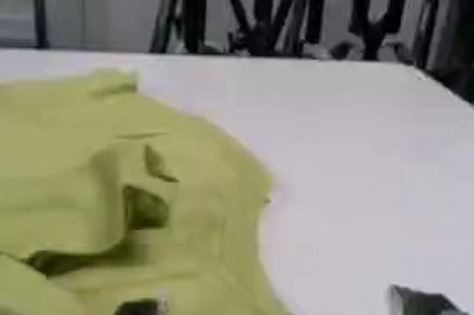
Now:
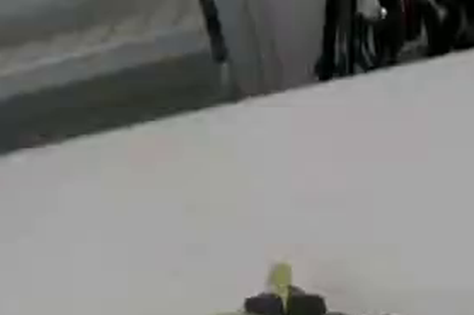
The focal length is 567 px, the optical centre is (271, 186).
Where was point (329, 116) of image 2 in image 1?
[88, 66]
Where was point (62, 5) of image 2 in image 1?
out of view
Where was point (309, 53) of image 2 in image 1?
hidden
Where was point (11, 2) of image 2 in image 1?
out of view
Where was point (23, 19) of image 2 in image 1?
out of view
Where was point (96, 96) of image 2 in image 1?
out of view
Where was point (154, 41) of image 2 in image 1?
out of view
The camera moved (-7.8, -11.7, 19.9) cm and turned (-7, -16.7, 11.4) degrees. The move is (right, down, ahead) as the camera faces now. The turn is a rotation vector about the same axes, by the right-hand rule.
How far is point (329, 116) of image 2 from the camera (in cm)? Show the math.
In image 1: (88, 66)
Lens distortion: small
Corrected for the turn = (88, 66) rotated by (7, 16.7, -11.4) degrees = (230, 22)
Shift in x = 230 − 329 = -99 px
Pixels from centre = 230 − 271 = -41 px
Depth = (focal length × move right − pixels from centre × move ahead) / shift = (567 × (-7.8) − (-41) × 19.9) / (-99) = (-4422.6 − (-815.9)) / (-99) = -3606.7 / (-99) = 36.4 cm
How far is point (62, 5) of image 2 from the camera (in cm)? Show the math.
In image 1: out of view, so can't triangulate
Depth by eye ≈ 111.4 cm
